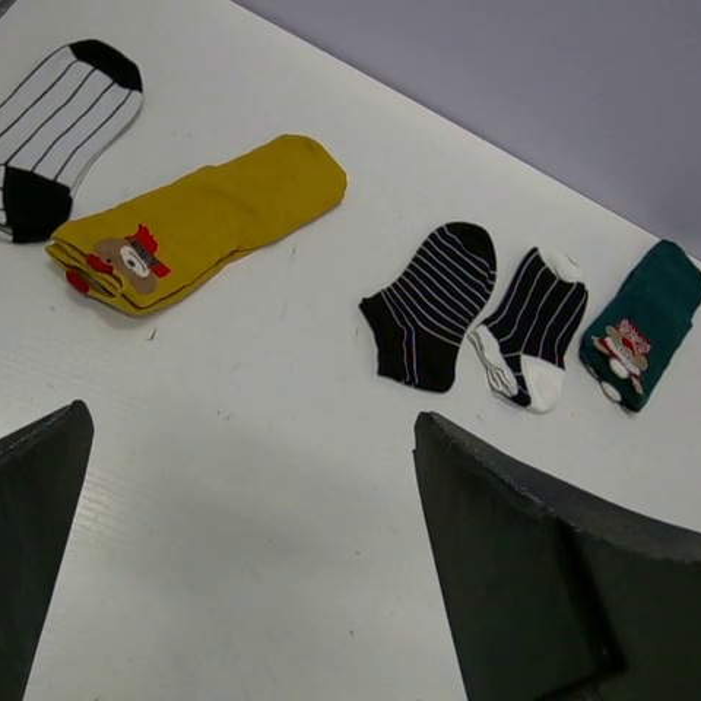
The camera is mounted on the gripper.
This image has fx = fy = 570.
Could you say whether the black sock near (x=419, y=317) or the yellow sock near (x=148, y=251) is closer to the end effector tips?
the yellow sock
